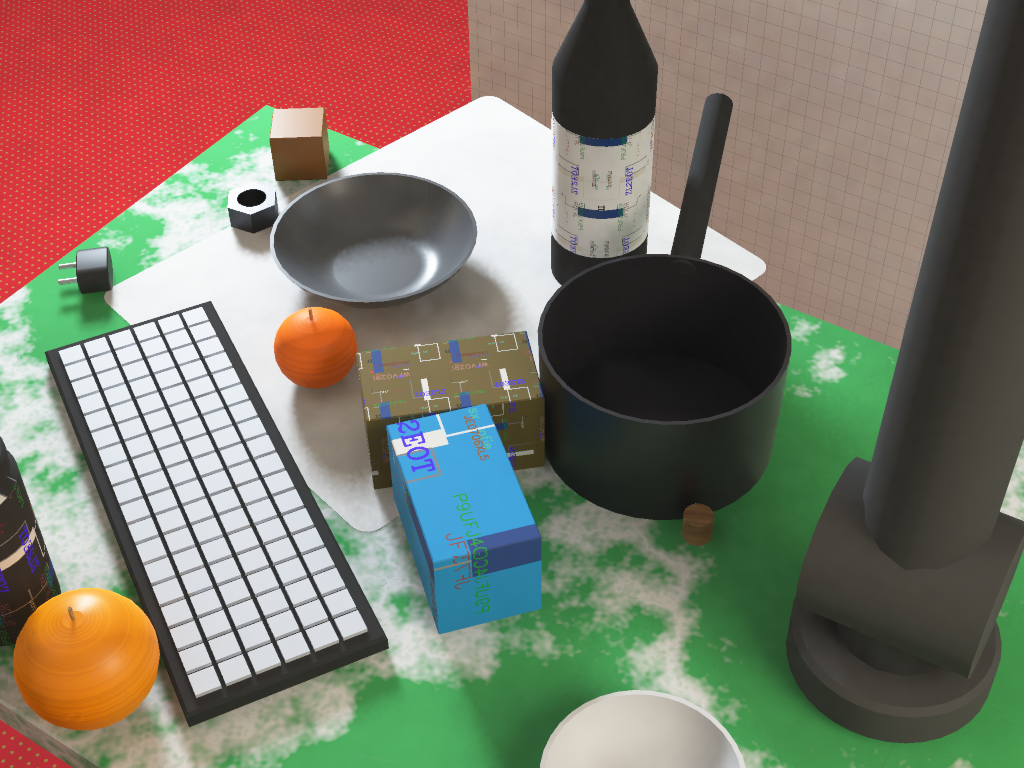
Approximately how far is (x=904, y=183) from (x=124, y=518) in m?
0.833

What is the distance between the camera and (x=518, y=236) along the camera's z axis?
125.2 cm

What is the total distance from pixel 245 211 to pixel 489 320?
23.2cm

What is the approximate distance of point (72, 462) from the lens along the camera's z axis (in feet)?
3.534

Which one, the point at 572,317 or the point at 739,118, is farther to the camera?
the point at 739,118

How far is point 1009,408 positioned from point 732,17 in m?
0.794

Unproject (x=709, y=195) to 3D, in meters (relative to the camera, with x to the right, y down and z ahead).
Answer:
(0.145, -0.138, 1.120)

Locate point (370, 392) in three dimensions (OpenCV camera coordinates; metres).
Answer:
(-0.095, 0.006, 1.024)

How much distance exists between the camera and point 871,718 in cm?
88.9

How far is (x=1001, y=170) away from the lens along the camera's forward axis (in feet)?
2.252

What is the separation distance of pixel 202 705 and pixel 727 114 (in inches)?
23.18

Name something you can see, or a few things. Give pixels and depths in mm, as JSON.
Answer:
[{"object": "nut", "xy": [252, 207], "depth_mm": 1251}, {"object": "cylinder", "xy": [697, 524], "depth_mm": 1001}]

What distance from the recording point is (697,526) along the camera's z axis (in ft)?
3.282

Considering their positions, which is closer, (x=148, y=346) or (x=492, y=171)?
(x=148, y=346)

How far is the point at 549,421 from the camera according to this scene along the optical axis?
1.037 meters

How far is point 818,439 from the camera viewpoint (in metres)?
1.083

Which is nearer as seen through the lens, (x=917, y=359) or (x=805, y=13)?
(x=917, y=359)

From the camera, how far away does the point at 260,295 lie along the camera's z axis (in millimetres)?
1203
